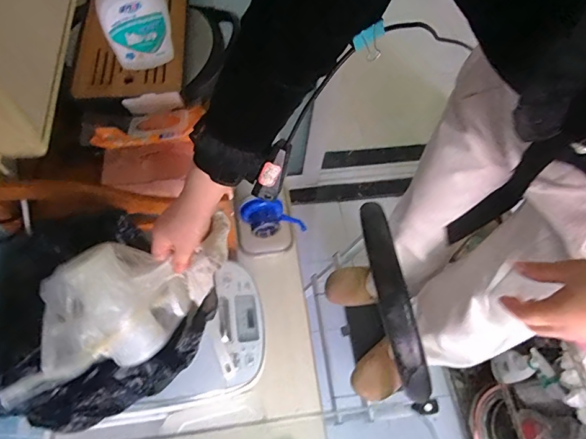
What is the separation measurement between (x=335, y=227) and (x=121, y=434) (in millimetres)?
1343

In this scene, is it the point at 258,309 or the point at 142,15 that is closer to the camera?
the point at 142,15

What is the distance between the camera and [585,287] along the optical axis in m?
0.369

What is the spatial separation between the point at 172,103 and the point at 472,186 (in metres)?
0.485

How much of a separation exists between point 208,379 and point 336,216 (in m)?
1.386

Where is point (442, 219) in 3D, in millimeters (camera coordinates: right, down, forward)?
(241, -1, 674)

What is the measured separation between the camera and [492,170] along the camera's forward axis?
57.5cm

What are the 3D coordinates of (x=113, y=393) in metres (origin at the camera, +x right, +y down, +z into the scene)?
(-0.276, 0.266, 0.647)

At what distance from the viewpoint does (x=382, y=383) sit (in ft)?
3.260

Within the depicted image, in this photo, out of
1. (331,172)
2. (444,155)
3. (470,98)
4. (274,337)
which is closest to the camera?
(470,98)

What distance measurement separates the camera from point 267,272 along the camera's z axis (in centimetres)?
107.6

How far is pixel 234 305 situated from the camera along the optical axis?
82.2 centimetres

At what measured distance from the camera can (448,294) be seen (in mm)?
812

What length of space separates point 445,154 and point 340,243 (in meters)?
1.422

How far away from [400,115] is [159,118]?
1.730 m

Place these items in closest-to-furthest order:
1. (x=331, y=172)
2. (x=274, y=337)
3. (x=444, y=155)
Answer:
(x=444, y=155), (x=274, y=337), (x=331, y=172)

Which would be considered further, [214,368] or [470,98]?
[214,368]

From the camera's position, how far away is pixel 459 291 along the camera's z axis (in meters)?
0.752

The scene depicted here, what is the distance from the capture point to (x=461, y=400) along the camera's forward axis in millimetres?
1626

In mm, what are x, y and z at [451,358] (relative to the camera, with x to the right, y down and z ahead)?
(329, 287, 894)

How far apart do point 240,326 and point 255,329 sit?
29 millimetres

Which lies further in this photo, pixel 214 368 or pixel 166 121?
pixel 214 368

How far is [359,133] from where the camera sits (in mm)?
2146
